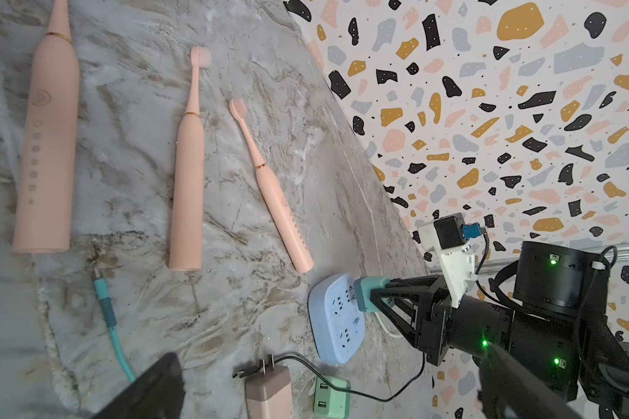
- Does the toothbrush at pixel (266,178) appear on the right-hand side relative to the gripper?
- no
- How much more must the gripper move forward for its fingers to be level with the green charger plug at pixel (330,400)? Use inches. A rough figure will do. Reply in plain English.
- The approach-axis offset between the TCP and the green charger plug at pixel (330,400) is 6 inches.
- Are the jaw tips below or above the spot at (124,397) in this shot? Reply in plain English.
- In the shot, the jaw tips are above the spot at (124,397).
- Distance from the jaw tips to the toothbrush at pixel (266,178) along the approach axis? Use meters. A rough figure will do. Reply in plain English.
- The approach depth from the fingertips to the toothbrush at pixel (266,178) is about 0.26 meters.
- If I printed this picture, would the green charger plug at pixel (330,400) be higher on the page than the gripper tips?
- No.
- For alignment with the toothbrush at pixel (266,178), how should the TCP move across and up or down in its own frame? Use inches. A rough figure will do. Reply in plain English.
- The sideways and vertical offset from the gripper's axis to the toothbrush at pixel (266,178) is 3 inches left and 2 inches down.
